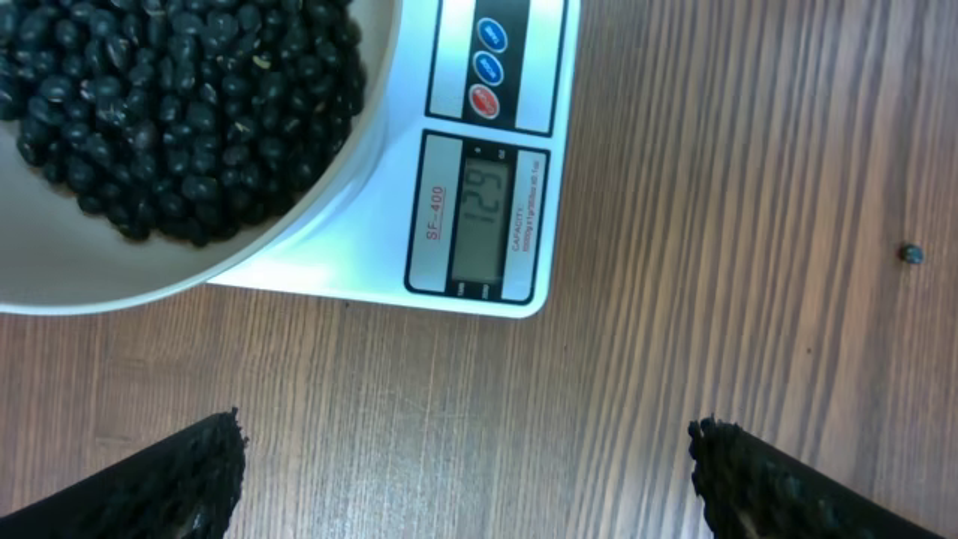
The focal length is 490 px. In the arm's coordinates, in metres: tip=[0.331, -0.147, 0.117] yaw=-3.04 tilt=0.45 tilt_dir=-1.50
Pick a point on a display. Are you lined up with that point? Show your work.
Display: at (487, 186)
Going straight down, the gripper lands at: (474, 344)
Offset right in the picture ≈ 0.005 m
Offset up in the picture ≈ 0.069 m
Picture right, in the arm's axes = (cos(yaw), sin(yaw)) = (cos(-3.04), sin(-3.04)) = (-0.995, -0.101)
Picture up, in the arm's axes = (-sin(yaw), cos(yaw)) = (0.101, -0.995)
Move = offset right * picture right + offset up * picture up = 0.005 * (-0.995, -0.101) + 0.069 * (0.101, -0.995) = (0.002, -0.069) m
Target = tip + move = (0.331, -0.147) + (0.002, -0.069) = (0.333, -0.216) m
Length of the move = sqrt(0.002^2 + (-0.069)^2) = 0.069 m
Lined up (within 0.02 m)? 0.069 >= 0.02, so no
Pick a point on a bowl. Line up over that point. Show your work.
Bowl: at (75, 271)
Going straight down, the gripper lands at: (474, 344)
Offset right in the picture ≈ -0.119 m
Offset up in the picture ≈ 0.032 m
Picture right, in the arm's axes = (cos(yaw), sin(yaw)) = (cos(-3.04), sin(-3.04)) = (-0.995, -0.101)
Picture up, in the arm's axes = (-sin(yaw), cos(yaw)) = (0.101, -0.995)
Move = offset right * picture right + offset up * picture up = -0.119 * (-0.995, -0.101) + 0.032 * (0.101, -0.995) = (0.122, -0.020) m
Target = tip + move = (0.331, -0.147) + (0.122, -0.020) = (0.453, -0.167) m
Length of the move = sqrt(0.122^2 + (-0.020)^2) = 0.124 m
Lined up to begin with (within 0.02 m)? 0.124 >= 0.02, so no
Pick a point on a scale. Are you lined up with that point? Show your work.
Scale: at (434, 240)
Going straight down, the gripper lands at: (474, 344)
Offset right in the picture ≈ -0.017 m
Offset up in the picture ≈ 0.046 m
Picture right, in the arm's axes = (cos(yaw), sin(yaw)) = (cos(-3.04), sin(-3.04)) = (-0.995, -0.101)
Picture up, in the arm's axes = (-sin(yaw), cos(yaw)) = (0.101, -0.995)
Move = offset right * picture right + offset up * picture up = -0.017 * (-0.995, -0.101) + 0.046 * (0.101, -0.995) = (0.022, -0.044) m
Target = tip + move = (0.331, -0.147) + (0.022, -0.044) = (0.353, -0.191) m
Length of the move = sqrt(0.022^2 + (-0.044)^2) = 0.049 m
Lined up (within 0.02 m)? 0.049 >= 0.02, so no
